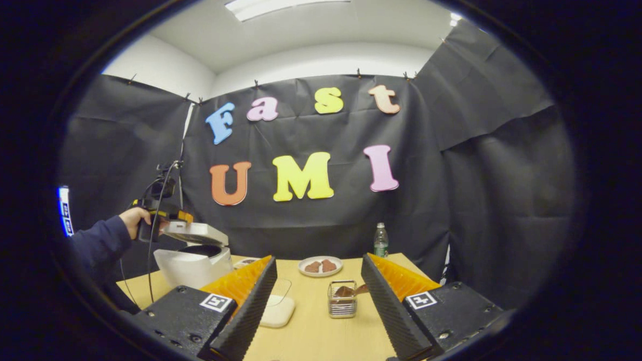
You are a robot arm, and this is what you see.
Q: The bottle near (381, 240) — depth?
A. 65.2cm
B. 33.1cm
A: A.
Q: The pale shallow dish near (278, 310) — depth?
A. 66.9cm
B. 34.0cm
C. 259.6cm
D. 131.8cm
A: B.
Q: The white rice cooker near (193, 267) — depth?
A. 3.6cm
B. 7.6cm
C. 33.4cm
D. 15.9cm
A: C.
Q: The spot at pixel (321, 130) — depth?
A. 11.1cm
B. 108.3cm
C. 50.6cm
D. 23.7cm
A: B.
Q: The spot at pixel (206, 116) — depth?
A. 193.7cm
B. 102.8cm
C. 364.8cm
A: B.
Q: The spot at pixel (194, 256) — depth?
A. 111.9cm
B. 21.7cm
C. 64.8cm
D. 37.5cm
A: D.
